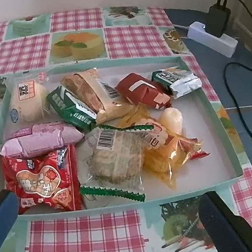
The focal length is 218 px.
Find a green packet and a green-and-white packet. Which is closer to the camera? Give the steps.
Green packet: pixel (73, 110), depth ≈ 23.9 cm
Green-and-white packet: pixel (177, 82), depth ≈ 28.4 cm
Compare the depths: 23.9 < 28.4
Closer: green packet
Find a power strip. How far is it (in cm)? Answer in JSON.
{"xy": [212, 39], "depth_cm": 40.2}
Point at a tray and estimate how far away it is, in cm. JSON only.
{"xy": [208, 143], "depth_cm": 26.8}
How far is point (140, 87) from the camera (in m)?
0.256
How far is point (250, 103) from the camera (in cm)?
31.8
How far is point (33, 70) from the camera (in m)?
0.377
